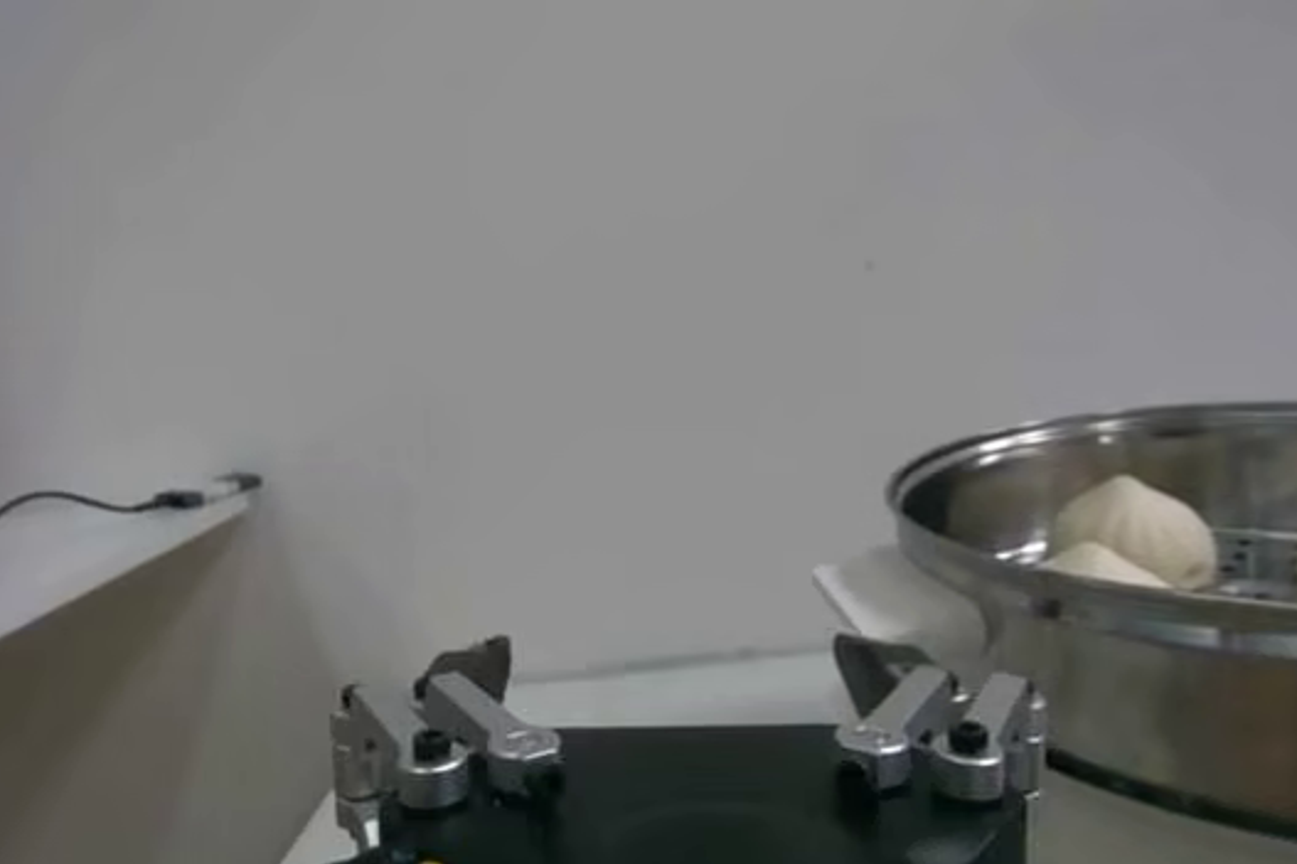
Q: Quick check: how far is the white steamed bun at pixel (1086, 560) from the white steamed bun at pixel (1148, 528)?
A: About 5.9 cm
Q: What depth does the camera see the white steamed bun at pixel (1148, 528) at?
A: About 39.5 cm
